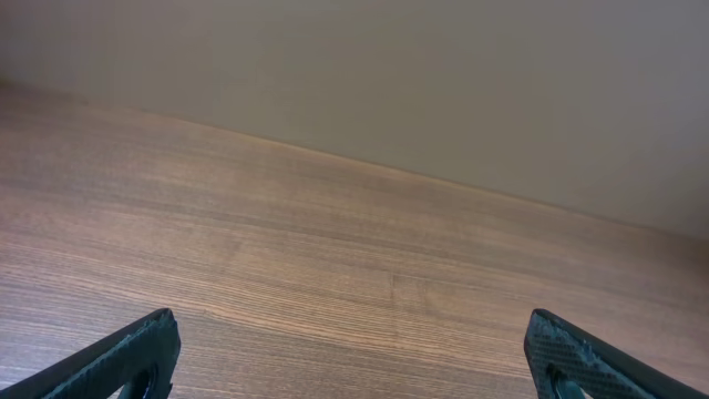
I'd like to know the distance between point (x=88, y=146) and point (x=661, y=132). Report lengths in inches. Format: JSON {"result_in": 32.7}
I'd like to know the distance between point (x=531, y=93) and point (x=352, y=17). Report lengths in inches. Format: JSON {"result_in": 11.2}
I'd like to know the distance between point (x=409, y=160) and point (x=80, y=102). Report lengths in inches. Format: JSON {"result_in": 20.8}
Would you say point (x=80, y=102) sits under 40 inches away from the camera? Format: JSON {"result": true}
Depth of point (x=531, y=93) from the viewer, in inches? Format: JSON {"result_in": 21.1}
